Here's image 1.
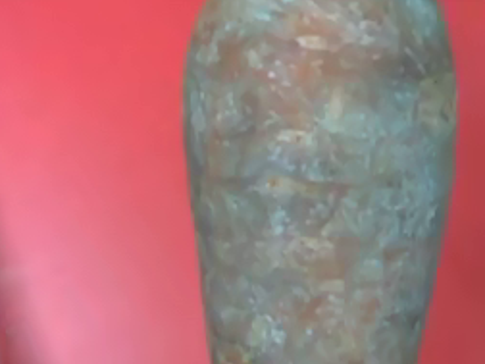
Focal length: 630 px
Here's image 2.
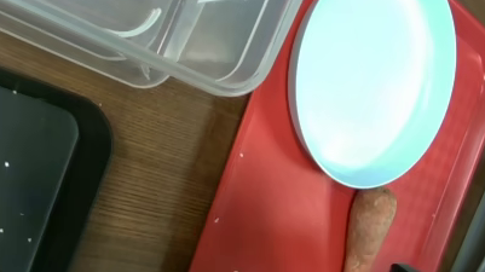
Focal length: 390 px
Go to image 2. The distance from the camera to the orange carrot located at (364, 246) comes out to 34.9 centimeters.
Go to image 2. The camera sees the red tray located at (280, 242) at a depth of 32.3 centimeters.
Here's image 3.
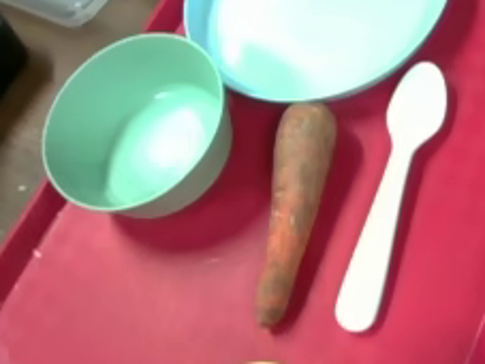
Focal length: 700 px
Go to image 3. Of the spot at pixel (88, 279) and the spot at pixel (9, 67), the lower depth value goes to the spot at pixel (88, 279).
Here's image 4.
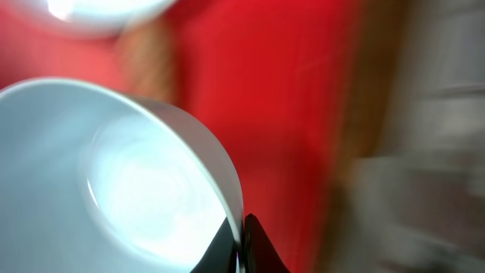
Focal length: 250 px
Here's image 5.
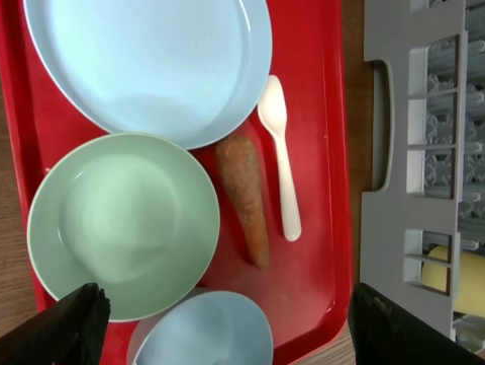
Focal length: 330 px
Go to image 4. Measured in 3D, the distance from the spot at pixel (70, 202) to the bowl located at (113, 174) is 3.0 centimeters.
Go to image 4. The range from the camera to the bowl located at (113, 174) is 14.9 centimeters.
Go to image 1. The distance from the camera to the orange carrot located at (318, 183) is 6.9 centimeters.
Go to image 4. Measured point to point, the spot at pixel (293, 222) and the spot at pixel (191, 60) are 16.0 centimeters apart.
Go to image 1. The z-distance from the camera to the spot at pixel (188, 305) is 23.8 centimeters.
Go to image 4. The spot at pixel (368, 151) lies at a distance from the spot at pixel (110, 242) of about 20.6 centimeters.
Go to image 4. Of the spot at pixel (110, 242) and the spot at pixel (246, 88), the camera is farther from the spot at pixel (246, 88).
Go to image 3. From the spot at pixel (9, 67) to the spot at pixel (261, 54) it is 19.7 centimeters.
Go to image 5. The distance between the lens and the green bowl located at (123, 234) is 24.1 centimeters.
